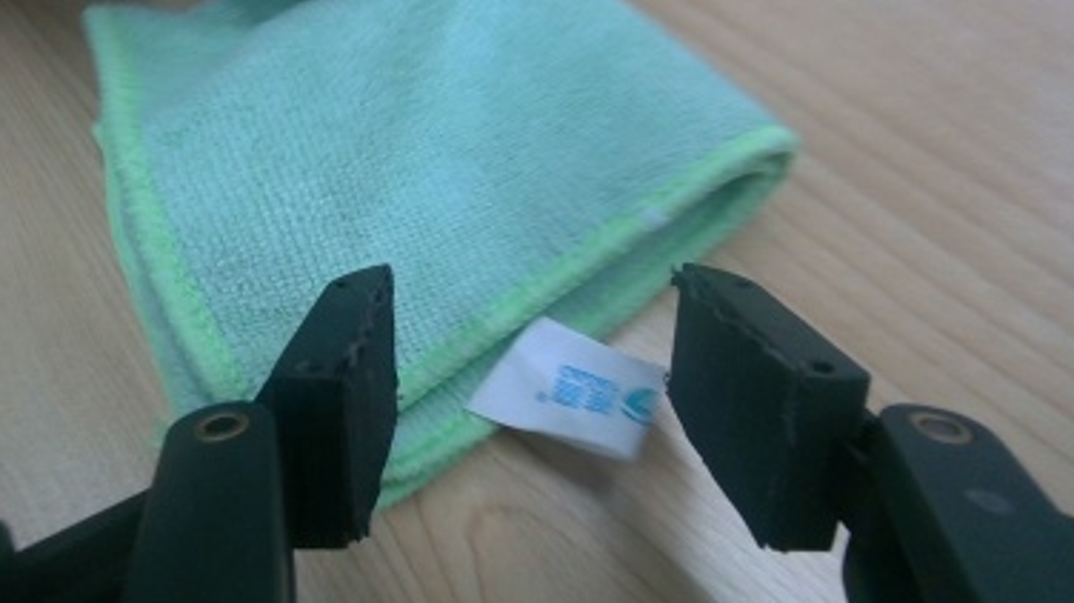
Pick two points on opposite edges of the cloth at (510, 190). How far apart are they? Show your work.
Physical size ≈ 13.8 cm
Endpoints: (130, 281), (780, 126)
Apparent size = √((780 - 130)² + (281 - 126)²) = 668 px
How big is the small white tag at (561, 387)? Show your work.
Physical size ≈ 2.9 cm
Endpoints: (501, 361), (647, 425)
Apparent size = √((647 - 501)² + (425 - 361)²) = 159 px
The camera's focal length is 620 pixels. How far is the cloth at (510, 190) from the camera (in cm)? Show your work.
Depth = focal length · physical size / apparent size = 620 · 13.8 / 668 = 12.8 cm
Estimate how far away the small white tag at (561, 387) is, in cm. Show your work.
Depth = focal length · physical size / apparent size = 620 · 2.9 / 159 = 11.3 cm
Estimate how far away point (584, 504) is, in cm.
11.5
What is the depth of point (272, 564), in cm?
5.0
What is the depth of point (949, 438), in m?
0.059
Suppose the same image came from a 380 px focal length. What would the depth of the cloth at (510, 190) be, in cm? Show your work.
Depth = focal length · physical size / apparent size = 380 · 13.8 / 668 = 7.9 cm
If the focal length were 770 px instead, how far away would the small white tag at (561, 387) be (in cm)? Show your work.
Depth = focal length · physical size / apparent size = 770 · 2.9 / 159 = 14.0 cm
